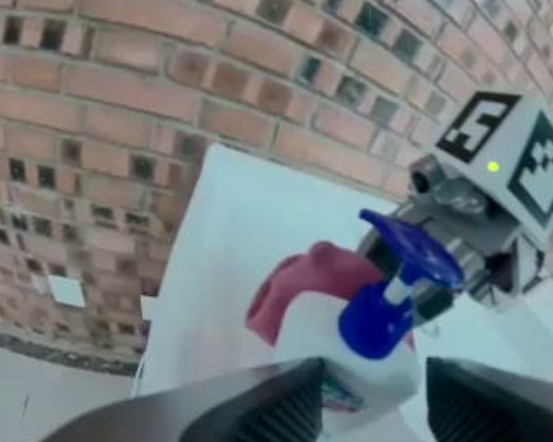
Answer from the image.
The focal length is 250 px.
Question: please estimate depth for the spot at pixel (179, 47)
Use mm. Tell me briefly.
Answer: Close to 353 millimetres.

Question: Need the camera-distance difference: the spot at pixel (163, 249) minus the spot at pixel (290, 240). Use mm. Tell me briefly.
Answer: It's 185 millimetres deeper.

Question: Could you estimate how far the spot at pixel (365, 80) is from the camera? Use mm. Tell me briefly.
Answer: 389 millimetres, roughly.

